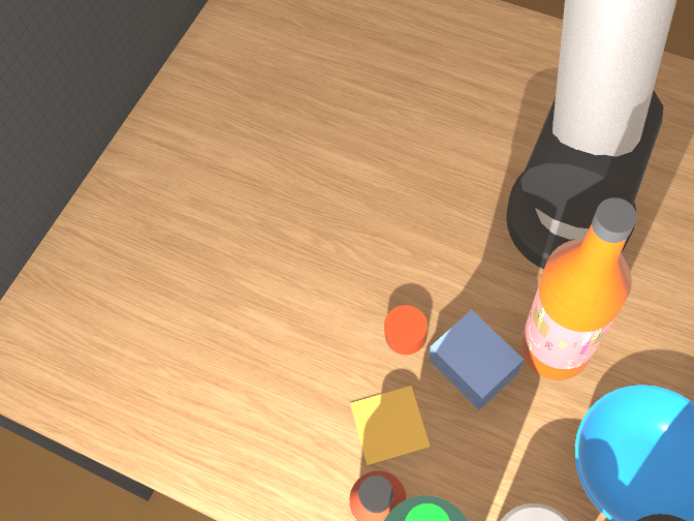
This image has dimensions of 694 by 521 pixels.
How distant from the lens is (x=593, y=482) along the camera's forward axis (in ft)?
2.601

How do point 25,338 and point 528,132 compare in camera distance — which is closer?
point 25,338

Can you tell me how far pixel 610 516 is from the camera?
0.748 m

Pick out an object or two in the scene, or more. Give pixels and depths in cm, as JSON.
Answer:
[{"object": "bowl", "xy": [651, 456], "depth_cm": 81.0}, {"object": "bottle", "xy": [579, 295], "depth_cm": 67.5}, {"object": "block", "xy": [475, 359], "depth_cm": 82.5}]

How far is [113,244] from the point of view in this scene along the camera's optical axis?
97.0 cm

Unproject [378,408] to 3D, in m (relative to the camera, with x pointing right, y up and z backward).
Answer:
(0.033, -0.157, -0.856)

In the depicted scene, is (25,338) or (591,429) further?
(25,338)

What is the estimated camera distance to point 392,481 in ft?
2.393

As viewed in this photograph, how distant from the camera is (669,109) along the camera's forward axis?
98.8 cm

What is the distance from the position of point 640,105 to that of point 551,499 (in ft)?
1.294

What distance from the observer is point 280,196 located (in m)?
0.979

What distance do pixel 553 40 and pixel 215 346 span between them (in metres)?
0.581

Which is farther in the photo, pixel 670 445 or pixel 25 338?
pixel 25 338

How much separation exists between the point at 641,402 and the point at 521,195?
0.858 feet

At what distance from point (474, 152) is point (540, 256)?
0.171 m

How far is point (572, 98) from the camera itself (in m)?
0.687

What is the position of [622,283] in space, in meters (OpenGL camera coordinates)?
(0.233, -0.020, -0.674)

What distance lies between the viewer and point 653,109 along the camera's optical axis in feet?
2.533
